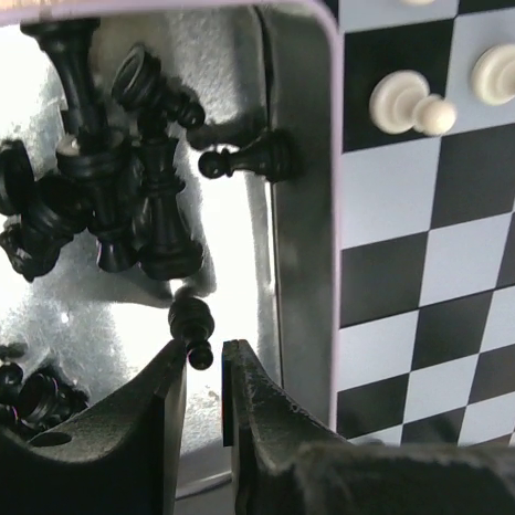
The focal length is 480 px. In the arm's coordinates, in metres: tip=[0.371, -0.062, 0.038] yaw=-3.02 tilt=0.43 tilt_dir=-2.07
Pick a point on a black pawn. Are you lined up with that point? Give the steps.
Black pawn: at (191, 321)
Spot straight below the gripper: (211, 349)
Gap right in the image ≈ -0.003 m
Gap up in the image ≈ 0.004 m
Image right, in the arm's axes = (cos(yaw), sin(yaw)) = (cos(-3.02), sin(-3.02)) = (-0.993, -0.121)
Image up, in the arm's axes = (-sin(yaw), cos(yaw)) = (0.121, -0.993)
Move = gap right × image right + gap up × image up = -0.003 × (-0.993, -0.121) + 0.004 × (0.121, -0.993) = (0.003, -0.004) m
Target = tip + move = (0.371, -0.062) + (0.003, -0.004) = (0.374, -0.066) m
Distance to move = √(0.003² + (-0.004)²) = 0.005 m
Lined up (within 0.02 m)? 0.005 < 0.02, so yes
